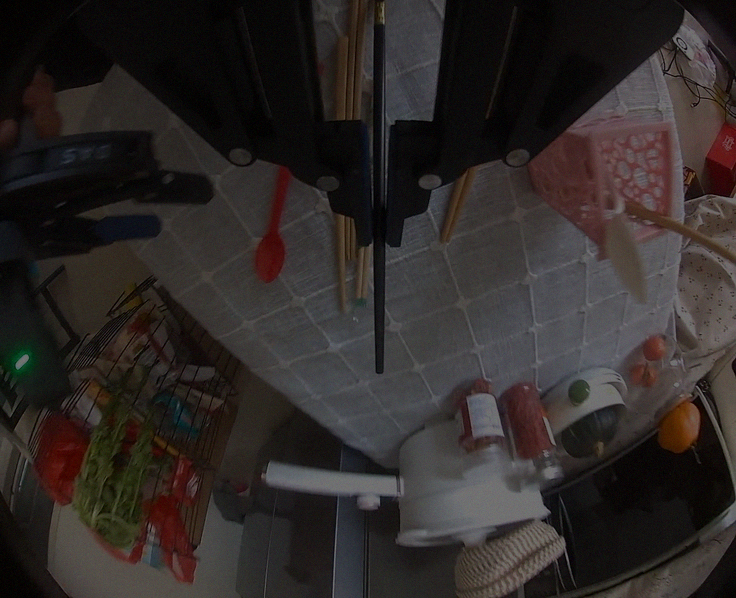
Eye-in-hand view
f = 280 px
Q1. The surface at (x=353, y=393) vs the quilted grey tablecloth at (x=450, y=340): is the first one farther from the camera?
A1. yes

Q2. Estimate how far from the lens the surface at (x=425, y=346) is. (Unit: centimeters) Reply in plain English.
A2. Looks like 30.8 centimetres.

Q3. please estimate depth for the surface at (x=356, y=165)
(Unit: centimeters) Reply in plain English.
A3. Around 7.4 centimetres.

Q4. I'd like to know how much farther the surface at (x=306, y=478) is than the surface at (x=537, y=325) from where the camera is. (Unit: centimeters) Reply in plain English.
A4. 6.1 centimetres more distance.

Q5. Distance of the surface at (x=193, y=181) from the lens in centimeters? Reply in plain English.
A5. It's about 12.1 centimetres away.

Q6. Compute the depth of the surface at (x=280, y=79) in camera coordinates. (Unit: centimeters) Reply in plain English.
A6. Estimated at 4.2 centimetres.

